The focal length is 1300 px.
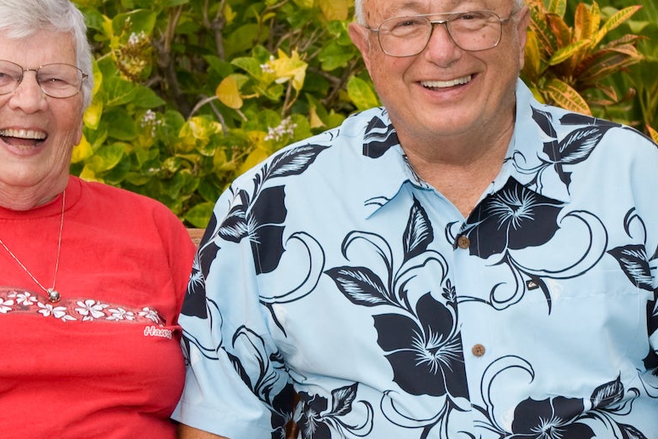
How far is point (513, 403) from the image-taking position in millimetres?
2393

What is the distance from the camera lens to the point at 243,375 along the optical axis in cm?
256

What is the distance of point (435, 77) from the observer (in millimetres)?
2527

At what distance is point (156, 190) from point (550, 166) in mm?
1191

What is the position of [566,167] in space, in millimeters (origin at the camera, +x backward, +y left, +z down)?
(-2544, -462, -101)

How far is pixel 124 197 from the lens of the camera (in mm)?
2799

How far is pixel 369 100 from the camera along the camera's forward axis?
329 centimetres

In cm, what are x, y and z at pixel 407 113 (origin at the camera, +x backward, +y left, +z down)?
(-256, -15, -21)

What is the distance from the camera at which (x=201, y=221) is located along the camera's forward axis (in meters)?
3.36

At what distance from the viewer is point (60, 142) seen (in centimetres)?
263

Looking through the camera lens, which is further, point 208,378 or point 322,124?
point 322,124

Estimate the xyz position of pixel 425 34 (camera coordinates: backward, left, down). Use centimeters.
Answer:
(-254, -19, -36)

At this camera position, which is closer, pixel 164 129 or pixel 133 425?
pixel 133 425

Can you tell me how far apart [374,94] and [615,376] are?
1146mm

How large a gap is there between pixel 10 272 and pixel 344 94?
1.42 meters

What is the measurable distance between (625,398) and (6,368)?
117cm

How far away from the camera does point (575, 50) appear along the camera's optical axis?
3.47m

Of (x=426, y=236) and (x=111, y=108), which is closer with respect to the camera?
(x=426, y=236)

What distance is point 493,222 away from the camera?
8.22 feet

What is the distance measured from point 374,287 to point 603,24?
1.45 metres

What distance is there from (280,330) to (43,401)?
474 mm
